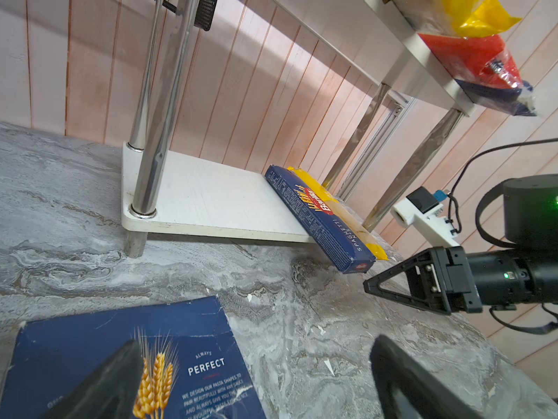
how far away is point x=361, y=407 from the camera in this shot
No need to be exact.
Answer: about 11 in
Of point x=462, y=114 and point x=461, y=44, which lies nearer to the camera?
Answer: point x=461, y=44
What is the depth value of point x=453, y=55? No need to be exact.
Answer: about 11 in
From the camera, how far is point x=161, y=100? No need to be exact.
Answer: about 8 in
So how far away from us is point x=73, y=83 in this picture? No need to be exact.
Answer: about 15 in
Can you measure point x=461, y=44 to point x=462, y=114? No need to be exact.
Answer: about 8 in
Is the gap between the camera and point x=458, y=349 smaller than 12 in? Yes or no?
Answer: no
